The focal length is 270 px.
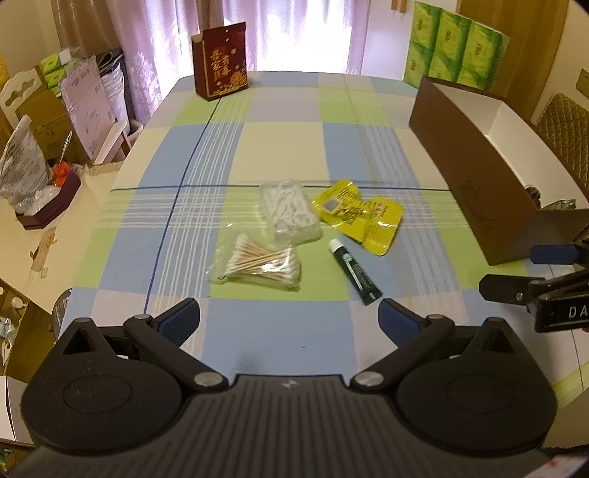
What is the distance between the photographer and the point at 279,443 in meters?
0.041

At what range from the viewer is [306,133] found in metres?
0.456

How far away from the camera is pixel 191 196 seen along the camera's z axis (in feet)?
1.186

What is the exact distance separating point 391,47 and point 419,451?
1.642m

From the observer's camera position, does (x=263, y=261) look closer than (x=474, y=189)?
Yes

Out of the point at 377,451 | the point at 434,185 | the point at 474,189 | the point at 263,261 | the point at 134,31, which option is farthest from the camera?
the point at 134,31

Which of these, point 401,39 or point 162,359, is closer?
point 162,359

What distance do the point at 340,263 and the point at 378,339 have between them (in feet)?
0.304

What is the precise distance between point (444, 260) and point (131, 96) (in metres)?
1.779

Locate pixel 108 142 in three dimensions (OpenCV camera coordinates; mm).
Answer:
(-835, -422, 1013)

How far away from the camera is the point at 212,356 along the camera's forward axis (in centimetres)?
23.4

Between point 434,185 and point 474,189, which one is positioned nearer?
point 474,189

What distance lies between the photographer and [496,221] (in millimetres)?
282

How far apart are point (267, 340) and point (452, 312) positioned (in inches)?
8.16

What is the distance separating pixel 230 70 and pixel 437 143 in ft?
1.420

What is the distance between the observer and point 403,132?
0.478 m

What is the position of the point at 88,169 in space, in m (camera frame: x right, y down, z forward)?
(-0.756, -0.243, 0.807)

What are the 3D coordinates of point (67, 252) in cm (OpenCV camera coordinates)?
(-63.4, 5.3, 59.4)

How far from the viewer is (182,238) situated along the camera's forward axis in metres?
0.319

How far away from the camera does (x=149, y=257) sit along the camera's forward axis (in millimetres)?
299

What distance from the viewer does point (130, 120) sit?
1.405 meters

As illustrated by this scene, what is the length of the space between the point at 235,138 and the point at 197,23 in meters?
1.155

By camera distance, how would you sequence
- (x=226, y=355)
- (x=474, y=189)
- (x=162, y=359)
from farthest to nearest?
1. (x=474, y=189)
2. (x=226, y=355)
3. (x=162, y=359)
